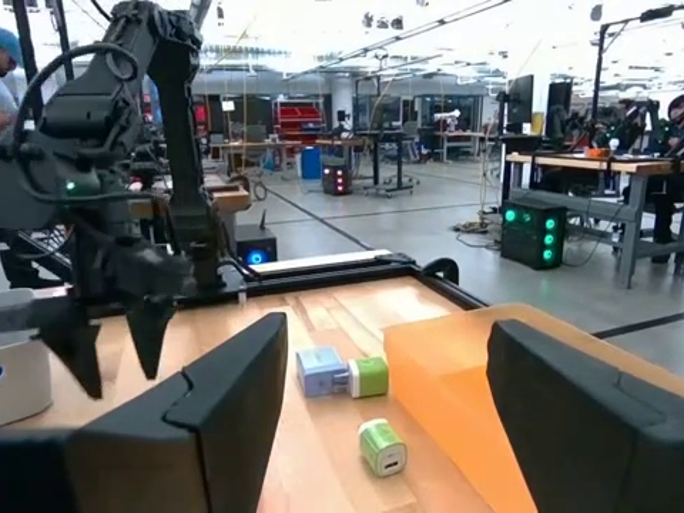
### how much further back is point [439, 203] compared to point [415, 232]
A rough figure will do.
1.1 meters

### How far away from the viewer does point [586, 295] sit? A rough figure will do.
3.0 meters

### Which would the camera see as farther away: point [478, 56] or point [453, 235]?
point [478, 56]

### What distance is point [364, 329] from the camera at? A rough figure will do.
0.6 meters

